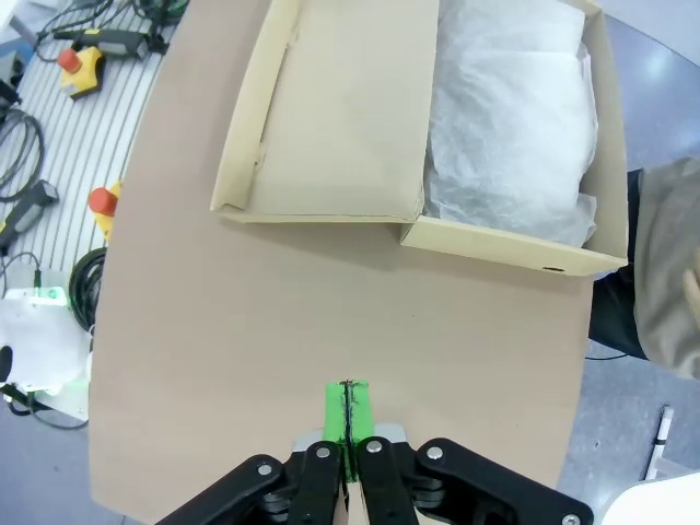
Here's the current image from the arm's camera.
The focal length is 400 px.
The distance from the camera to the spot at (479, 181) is 35 cm.
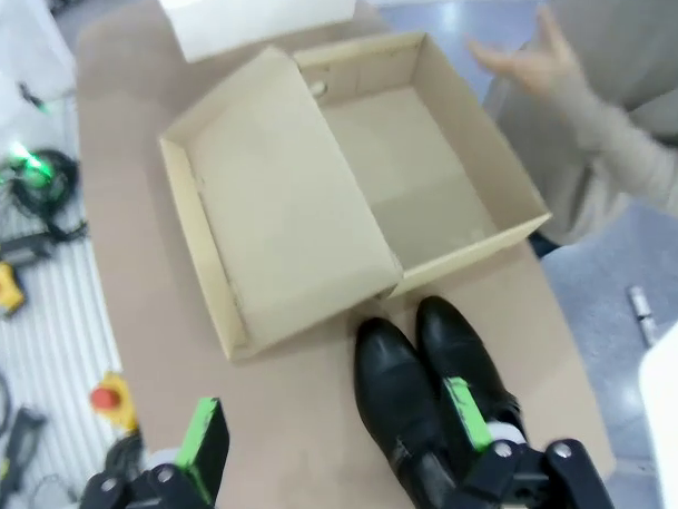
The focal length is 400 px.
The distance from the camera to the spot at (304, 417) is 46 cm.
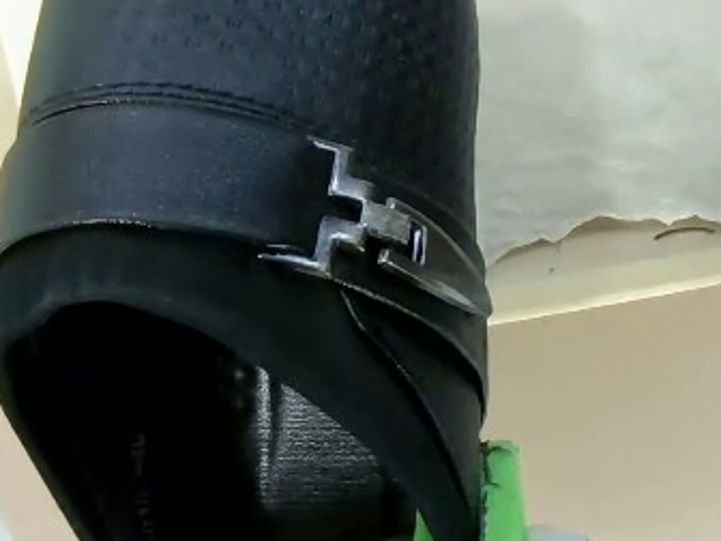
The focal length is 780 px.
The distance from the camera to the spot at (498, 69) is 38 cm.
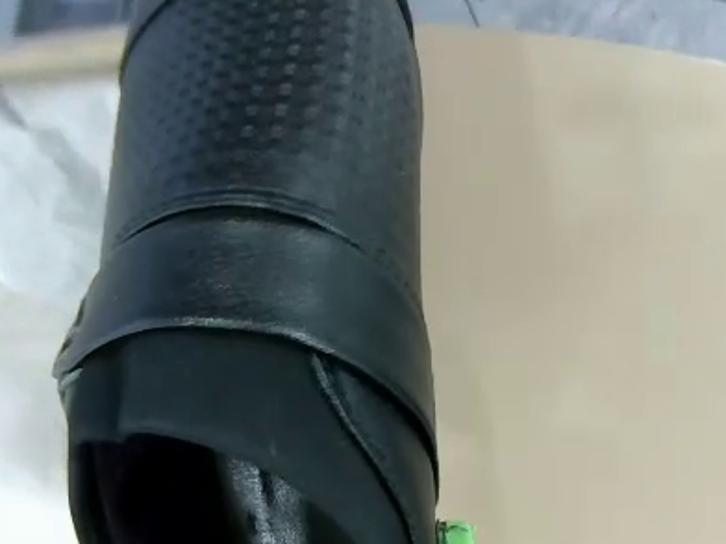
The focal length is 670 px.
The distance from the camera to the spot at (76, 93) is 30 cm.
